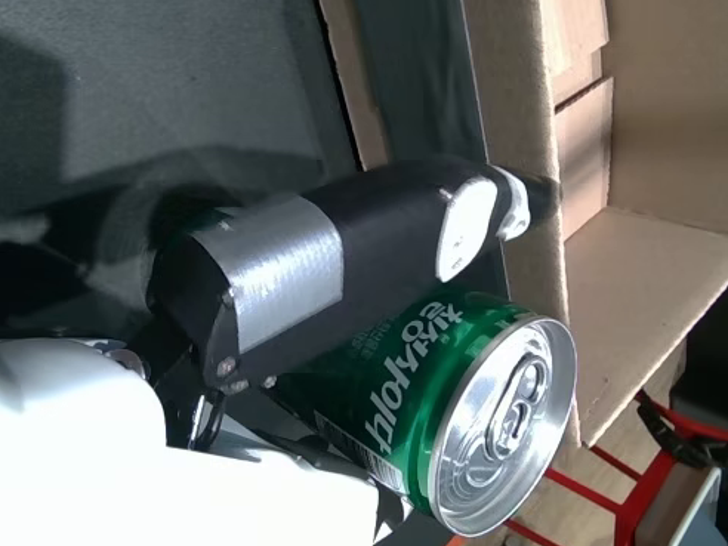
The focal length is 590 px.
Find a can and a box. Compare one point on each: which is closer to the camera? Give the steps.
Can: at (447, 398), depth ≈ 11.5 cm
Box: at (648, 117), depth ≈ 32.5 cm
Compare the depths: 11.5 < 32.5
Answer: can
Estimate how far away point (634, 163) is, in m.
0.350
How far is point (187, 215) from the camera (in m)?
0.208
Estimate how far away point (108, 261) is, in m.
0.195
